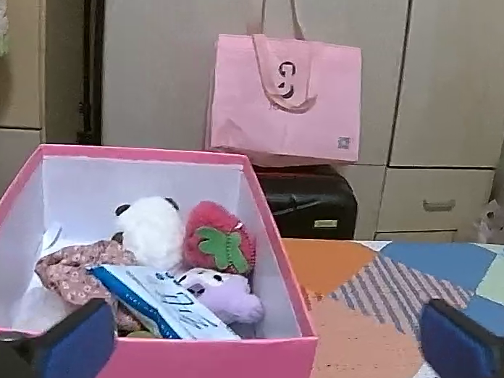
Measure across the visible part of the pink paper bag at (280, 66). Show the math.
Physical size ≈ 30.7 cm
Opposite edges: (216, 61), (360, 74)
Size in pixels = √((360 − 216)² + (74 − 61)²) = 145 px
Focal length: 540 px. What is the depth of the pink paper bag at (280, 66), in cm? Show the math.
Distance from the camera = focal length × physical size / size in pixels = 540 × 30.7 / 145 = 114.3 cm
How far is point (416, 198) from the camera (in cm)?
139.2
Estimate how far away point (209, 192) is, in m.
0.52
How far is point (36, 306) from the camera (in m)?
0.35
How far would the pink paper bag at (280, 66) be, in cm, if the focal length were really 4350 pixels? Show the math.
Distance from the camera = focal length × physical size / size in pixels = 4350 × 30.7 / 145 = 921.0 cm
